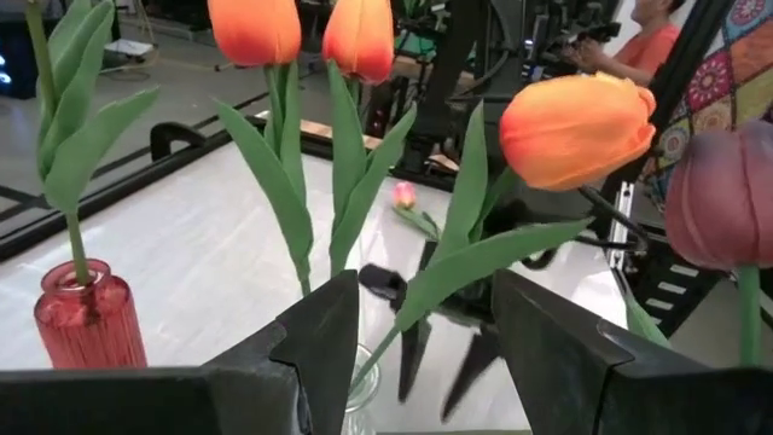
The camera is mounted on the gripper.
Prompt: how far is the dark maroon tulip away from the gripper tips
Use meters. Format: JSON
Response: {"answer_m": 0.090}

Prompt: In the approach direction, what's the distance between the fingertips and the red vase? Use meters. Format: JSON
Response: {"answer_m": 0.113}

Prompt: Estimate the straight-line distance from the gripper tips to the green stem located at column 747, row 271. Use meters. Format: JSON
Response: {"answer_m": 0.094}

Prompt: What would it take, sideways and vertically, for the arm to point at the red vase? Use meters. Format: JSON Use signs: + is right and down.
Response: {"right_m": -0.204, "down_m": 0.083}

